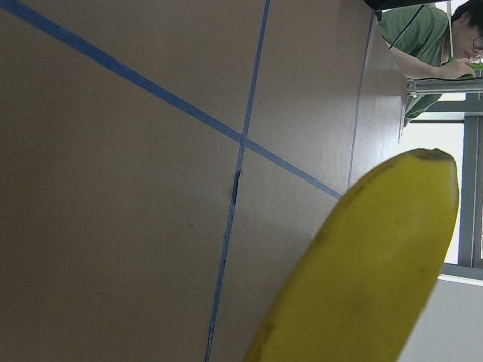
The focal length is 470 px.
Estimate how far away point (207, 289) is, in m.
0.497
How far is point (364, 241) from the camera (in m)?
0.133
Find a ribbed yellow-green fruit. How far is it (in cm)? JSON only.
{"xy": [340, 322], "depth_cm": 13.0}
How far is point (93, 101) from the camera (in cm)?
36.0
